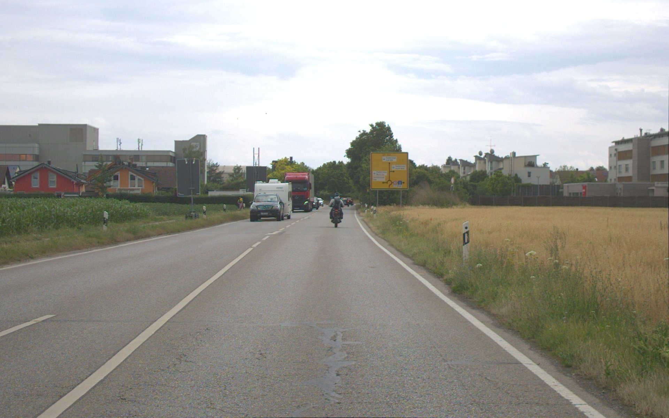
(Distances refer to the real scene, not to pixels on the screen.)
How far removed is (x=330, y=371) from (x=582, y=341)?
114 inches

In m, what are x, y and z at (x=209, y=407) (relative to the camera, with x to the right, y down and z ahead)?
(-0.88, 1.45, 8.61)

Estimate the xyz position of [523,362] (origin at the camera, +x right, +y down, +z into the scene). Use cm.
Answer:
(182, 149, 1135)

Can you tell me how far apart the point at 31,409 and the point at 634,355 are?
201 inches

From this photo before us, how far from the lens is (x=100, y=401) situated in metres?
8.76

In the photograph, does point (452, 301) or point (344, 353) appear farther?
point (452, 301)

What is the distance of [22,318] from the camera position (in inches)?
578

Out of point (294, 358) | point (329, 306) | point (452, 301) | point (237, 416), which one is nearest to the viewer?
point (237, 416)

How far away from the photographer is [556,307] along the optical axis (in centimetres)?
1397

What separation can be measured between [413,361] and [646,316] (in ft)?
7.36

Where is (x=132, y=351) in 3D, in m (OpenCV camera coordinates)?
(-1.92, 1.40, 11.46)

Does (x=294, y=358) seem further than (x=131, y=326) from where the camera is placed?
No

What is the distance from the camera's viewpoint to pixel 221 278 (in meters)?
21.0

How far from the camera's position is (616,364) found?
10.2 meters

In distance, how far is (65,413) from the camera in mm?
8246

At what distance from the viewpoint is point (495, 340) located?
13.1 meters

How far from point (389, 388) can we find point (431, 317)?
5.72 m

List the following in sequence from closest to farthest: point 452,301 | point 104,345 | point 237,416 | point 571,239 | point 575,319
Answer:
1. point 237,416
2. point 104,345
3. point 575,319
4. point 452,301
5. point 571,239

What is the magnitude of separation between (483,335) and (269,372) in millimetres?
3802

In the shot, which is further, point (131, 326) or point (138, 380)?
point (131, 326)

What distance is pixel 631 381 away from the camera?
954 centimetres

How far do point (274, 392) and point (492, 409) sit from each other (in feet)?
5.64

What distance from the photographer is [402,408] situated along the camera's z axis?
8801 mm
